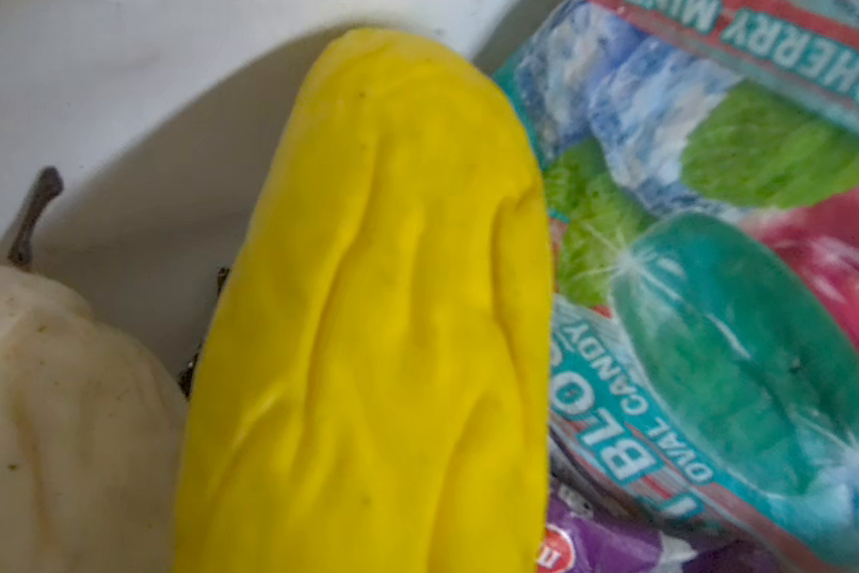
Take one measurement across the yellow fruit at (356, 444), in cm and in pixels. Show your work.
Real size ≈ 4.0 cm
Edges: (186, 436), (546, 455)
Apparent size = √((546 - 186)² + (455 - 436)²) = 361 px
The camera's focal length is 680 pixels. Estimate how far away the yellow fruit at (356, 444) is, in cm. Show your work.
Distance from the camera = focal length × real size / apparent size = 680 × 4.0 / 361 = 7.5 cm
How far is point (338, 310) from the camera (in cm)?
7.4
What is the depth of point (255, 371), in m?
0.072
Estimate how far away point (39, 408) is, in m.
0.117
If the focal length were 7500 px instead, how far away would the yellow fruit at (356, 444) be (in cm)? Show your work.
Distance from the camera = focal length × real size / apparent size = 7500 × 4.0 / 361 = 83.1 cm
